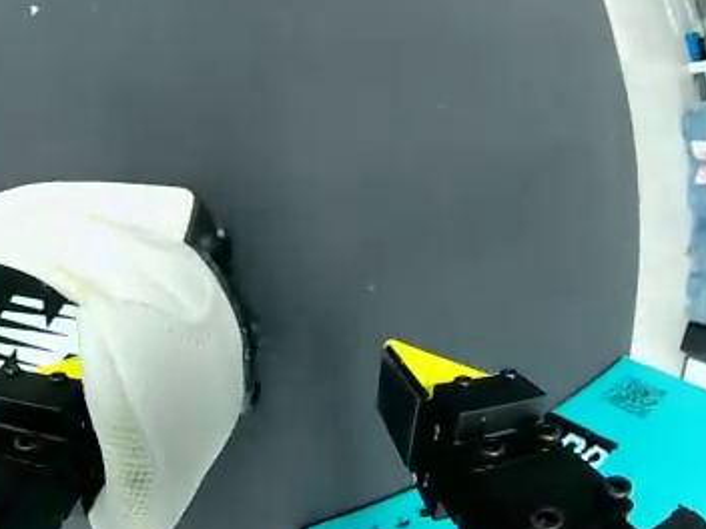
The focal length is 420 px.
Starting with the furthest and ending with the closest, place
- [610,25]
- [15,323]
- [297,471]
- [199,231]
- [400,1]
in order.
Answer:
[610,25]
[297,471]
[400,1]
[199,231]
[15,323]

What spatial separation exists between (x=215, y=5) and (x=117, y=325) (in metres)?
0.14

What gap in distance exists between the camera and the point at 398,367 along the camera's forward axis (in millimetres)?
109

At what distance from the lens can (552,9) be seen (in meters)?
0.21

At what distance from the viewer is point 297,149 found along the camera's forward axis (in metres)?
0.17

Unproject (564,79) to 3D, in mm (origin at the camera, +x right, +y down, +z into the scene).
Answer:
(136, -104, 221)

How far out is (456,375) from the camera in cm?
10.1

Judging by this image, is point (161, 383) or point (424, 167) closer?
point (161, 383)

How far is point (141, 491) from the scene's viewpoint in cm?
6.2

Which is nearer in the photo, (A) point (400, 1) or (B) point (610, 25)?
(A) point (400, 1)

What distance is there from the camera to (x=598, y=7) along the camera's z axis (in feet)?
0.75

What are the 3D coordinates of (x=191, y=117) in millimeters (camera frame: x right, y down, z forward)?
(-62, -57, 150)

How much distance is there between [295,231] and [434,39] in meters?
0.11

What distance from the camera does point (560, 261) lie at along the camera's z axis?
9.52 inches

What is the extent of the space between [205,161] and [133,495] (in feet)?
0.42

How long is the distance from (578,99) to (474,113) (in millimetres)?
93

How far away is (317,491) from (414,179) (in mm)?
171

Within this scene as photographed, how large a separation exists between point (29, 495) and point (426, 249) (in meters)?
0.18

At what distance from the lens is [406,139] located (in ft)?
0.61

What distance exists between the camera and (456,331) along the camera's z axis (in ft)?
0.72

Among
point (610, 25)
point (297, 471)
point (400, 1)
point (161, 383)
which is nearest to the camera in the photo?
point (161, 383)

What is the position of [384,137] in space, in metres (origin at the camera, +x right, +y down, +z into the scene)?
(0.015, -0.056, 0.182)
